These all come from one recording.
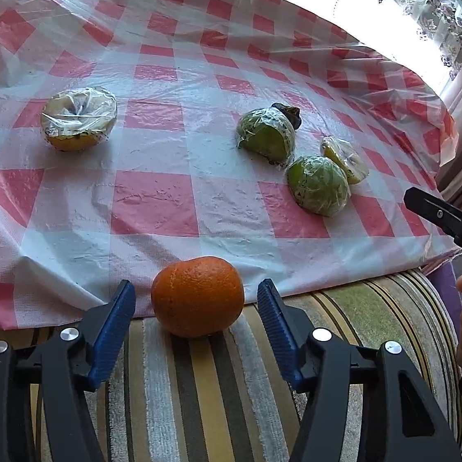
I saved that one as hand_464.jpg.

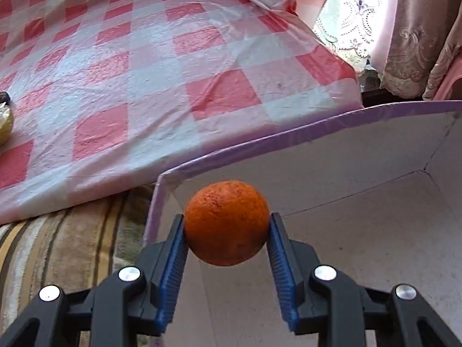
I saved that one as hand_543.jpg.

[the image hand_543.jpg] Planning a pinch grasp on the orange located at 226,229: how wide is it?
3.6 cm
